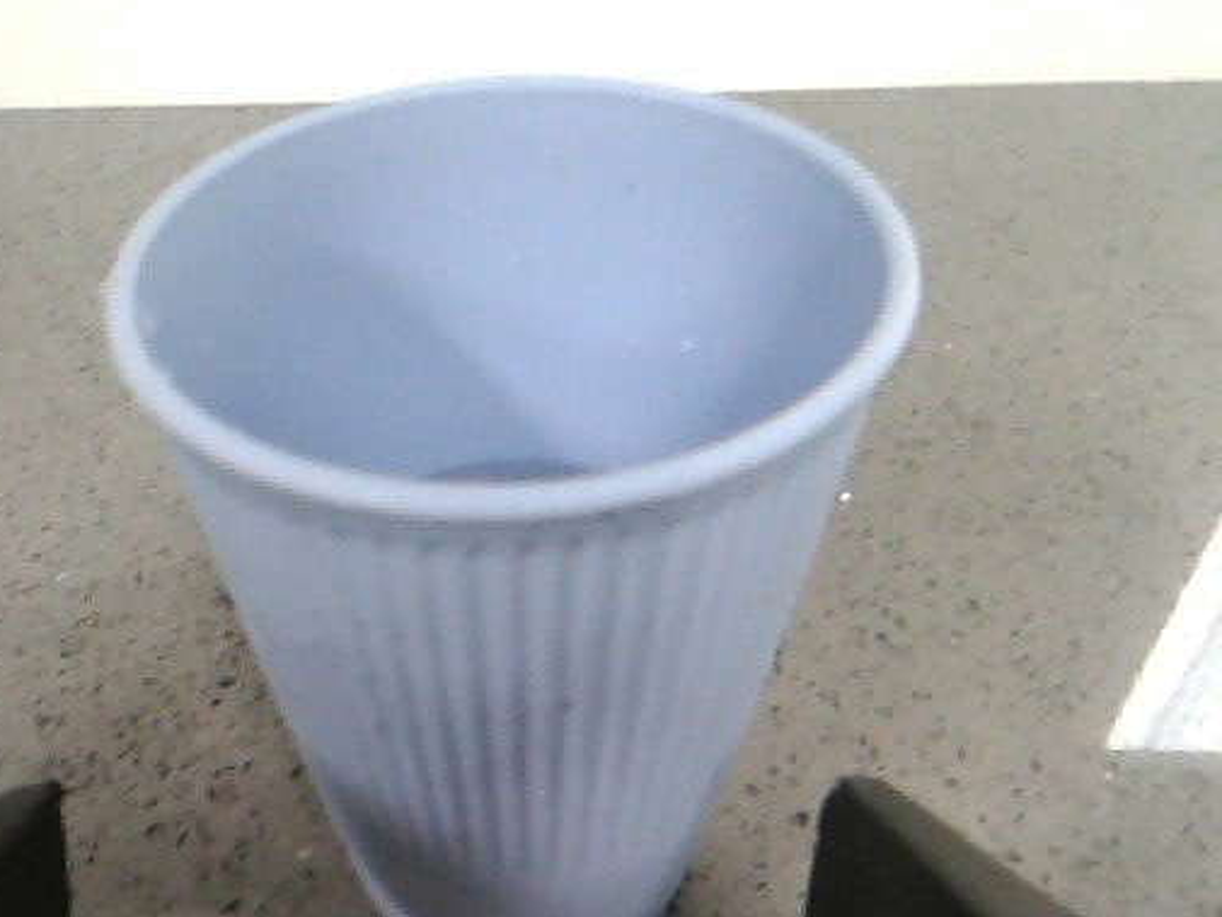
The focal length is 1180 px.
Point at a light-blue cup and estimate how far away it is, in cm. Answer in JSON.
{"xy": [509, 364], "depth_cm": 17.2}
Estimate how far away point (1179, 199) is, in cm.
33.4
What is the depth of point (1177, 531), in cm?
24.1
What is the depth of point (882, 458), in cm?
26.3
